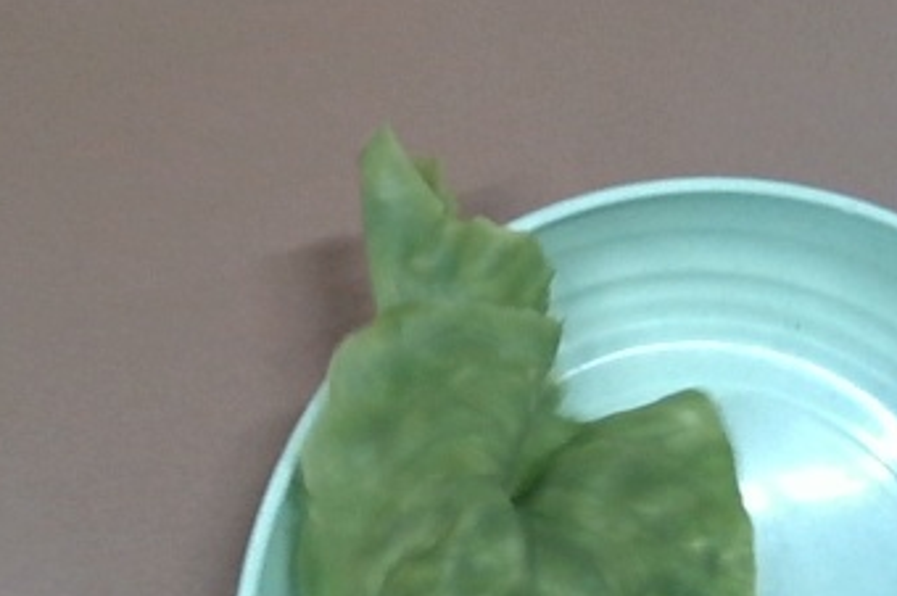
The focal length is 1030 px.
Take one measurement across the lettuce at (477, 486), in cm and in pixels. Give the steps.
Real size ≈ 8.5 cm
Edges: (301, 450), (755, 545)
Apparent size = √((755 - 301)² + (545 - 450)²) = 464 px
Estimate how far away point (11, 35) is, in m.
0.241
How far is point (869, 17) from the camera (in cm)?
25.9
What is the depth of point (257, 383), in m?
0.224
